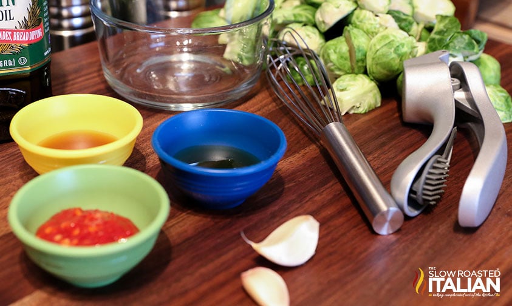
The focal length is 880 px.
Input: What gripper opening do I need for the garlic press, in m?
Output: Close to 0.07 meters.
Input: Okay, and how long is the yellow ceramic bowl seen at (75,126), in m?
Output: That's around 0.08 meters.
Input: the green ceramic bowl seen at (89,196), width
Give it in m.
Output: It measures about 0.09 meters.
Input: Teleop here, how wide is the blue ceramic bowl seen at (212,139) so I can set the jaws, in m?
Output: 0.08 meters wide.
